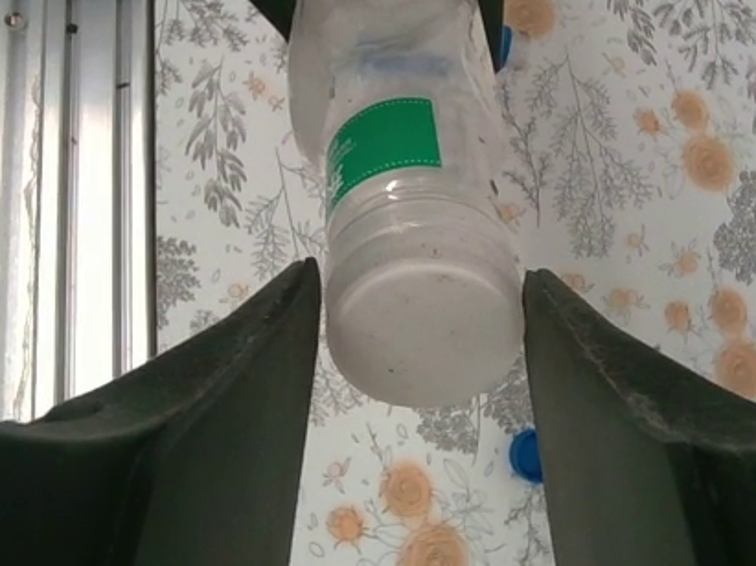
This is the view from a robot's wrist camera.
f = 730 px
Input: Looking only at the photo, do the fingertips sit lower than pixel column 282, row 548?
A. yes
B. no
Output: B
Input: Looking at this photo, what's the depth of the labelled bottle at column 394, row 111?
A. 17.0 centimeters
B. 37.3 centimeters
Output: A
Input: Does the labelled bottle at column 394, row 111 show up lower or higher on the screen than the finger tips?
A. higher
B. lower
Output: A
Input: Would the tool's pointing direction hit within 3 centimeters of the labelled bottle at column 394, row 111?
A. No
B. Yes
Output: B
